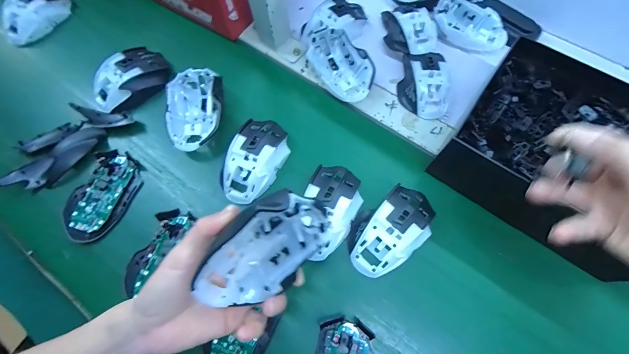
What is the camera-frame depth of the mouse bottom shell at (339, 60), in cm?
41.6
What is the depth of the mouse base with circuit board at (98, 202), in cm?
37.9
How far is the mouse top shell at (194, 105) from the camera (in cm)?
40.3
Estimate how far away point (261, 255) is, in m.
0.206
